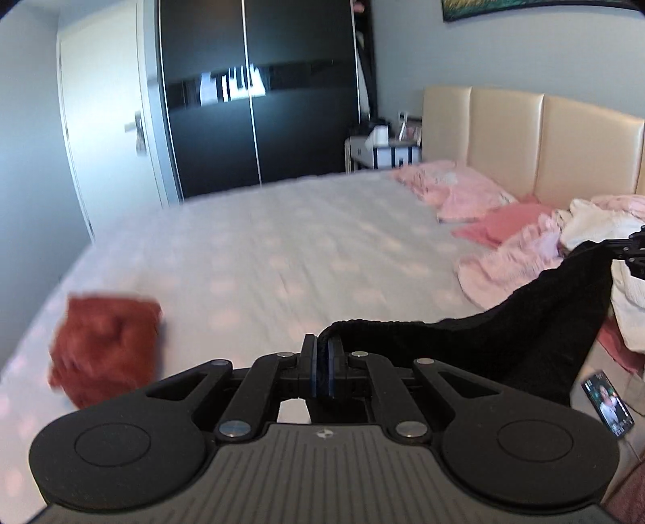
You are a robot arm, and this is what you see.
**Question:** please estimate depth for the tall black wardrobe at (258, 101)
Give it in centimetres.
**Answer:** Approx. 214.3 centimetres

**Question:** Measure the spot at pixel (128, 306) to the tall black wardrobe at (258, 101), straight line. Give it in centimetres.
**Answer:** Approx. 219.9 centimetres

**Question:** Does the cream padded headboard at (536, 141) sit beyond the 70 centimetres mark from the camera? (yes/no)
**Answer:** Yes

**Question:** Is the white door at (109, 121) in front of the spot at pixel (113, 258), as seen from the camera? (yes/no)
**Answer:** No

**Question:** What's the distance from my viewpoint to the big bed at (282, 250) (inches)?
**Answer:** Approx. 36.7 inches

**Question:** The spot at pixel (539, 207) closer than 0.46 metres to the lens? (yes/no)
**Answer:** No

